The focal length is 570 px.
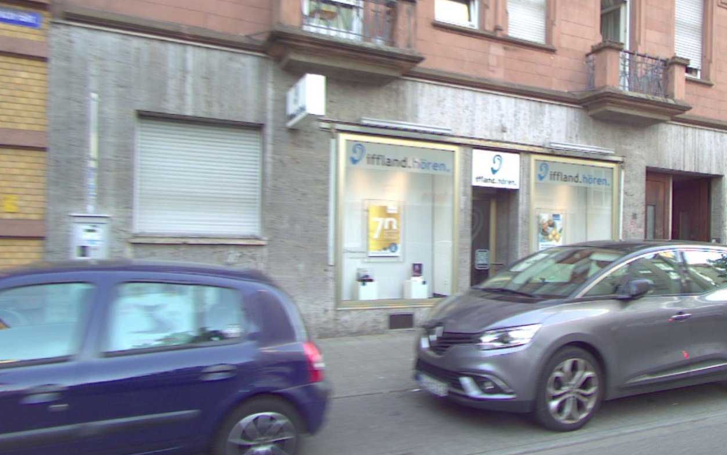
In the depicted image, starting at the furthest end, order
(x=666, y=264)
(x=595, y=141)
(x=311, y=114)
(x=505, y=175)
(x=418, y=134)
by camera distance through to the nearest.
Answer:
(x=595, y=141), (x=505, y=175), (x=418, y=134), (x=311, y=114), (x=666, y=264)

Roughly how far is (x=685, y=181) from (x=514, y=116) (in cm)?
586

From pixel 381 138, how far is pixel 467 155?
1608 mm

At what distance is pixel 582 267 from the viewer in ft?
22.4

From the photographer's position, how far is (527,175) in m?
10.3

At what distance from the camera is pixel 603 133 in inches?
433

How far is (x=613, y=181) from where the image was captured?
1114 centimetres

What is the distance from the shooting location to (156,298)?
12.4 ft

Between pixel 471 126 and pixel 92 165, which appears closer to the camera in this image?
pixel 92 165

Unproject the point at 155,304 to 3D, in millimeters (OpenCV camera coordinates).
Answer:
(-1304, 473, 3763)

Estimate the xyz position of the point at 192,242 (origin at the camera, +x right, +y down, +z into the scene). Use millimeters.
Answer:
(-2327, 201, 8163)

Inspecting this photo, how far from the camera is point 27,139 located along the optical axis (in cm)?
744

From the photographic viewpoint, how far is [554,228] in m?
11.5

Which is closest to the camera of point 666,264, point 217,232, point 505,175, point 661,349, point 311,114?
point 661,349

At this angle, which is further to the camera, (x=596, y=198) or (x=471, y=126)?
(x=596, y=198)

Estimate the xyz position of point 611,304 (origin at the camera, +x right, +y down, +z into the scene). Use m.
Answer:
(2.25, 0.67, 5.00)

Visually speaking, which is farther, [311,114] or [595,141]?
[595,141]

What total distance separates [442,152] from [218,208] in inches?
155

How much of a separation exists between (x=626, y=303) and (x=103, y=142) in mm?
6595

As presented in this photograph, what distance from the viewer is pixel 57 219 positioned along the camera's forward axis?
7.56 m

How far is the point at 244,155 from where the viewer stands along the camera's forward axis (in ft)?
28.6

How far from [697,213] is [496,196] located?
570 centimetres

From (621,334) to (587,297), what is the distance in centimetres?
45
